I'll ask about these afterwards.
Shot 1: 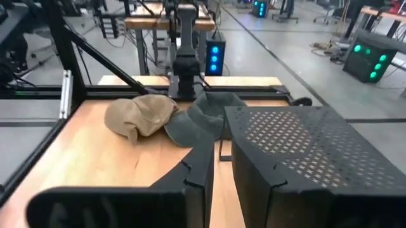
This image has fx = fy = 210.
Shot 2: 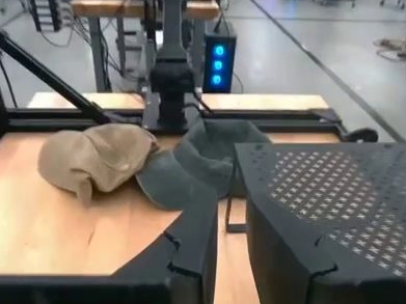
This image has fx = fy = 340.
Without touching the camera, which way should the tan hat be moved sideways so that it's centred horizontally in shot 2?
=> right
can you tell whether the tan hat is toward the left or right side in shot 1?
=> left
